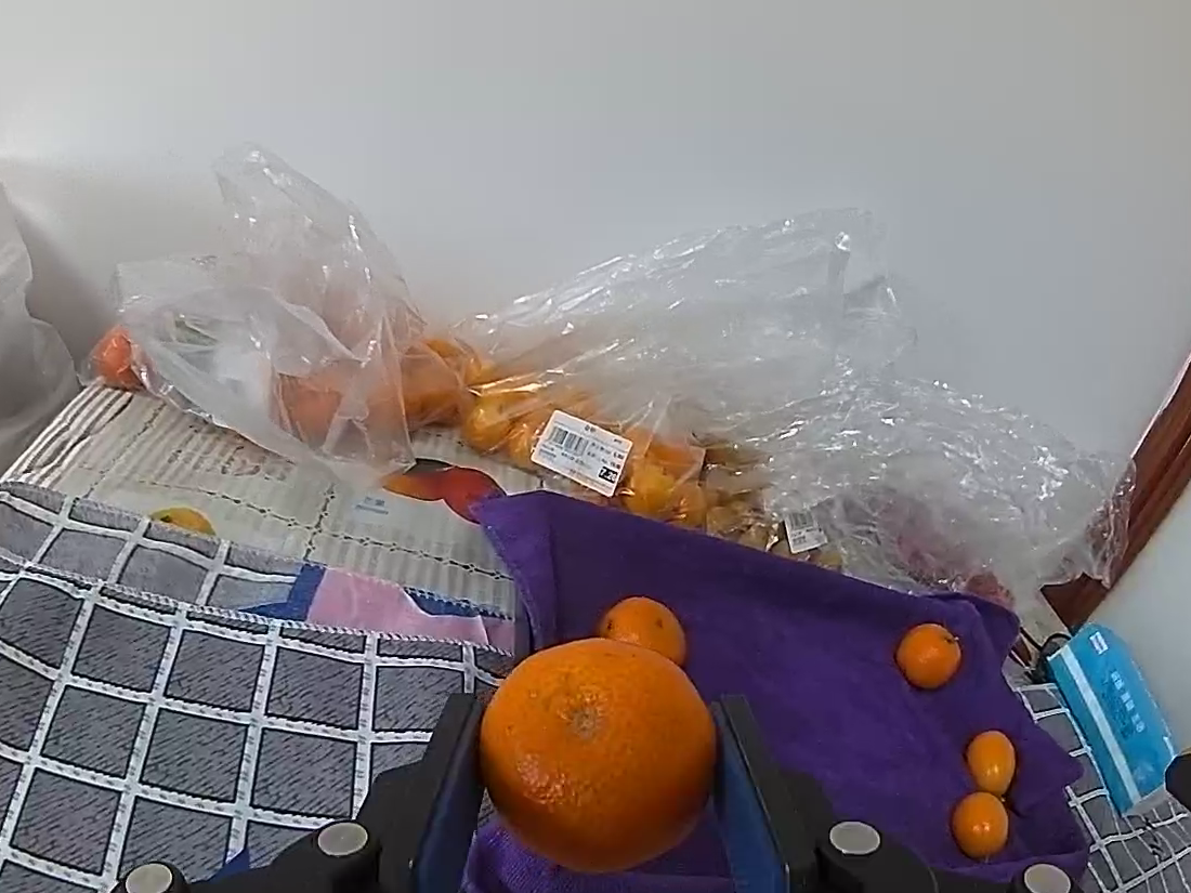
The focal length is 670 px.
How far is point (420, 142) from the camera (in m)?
0.37
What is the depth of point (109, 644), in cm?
21.2
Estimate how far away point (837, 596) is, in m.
0.40
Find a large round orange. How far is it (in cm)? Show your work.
Location: (598, 736)
Edge pixels: (480, 755), (715, 755)
Size in pixels = 715 - 480 = 235 px
Physical size: about 3.6 cm
Distance from the camera = focal length * physical size / size in pixels = 670 * 3.6 / 235 = 10.3 cm
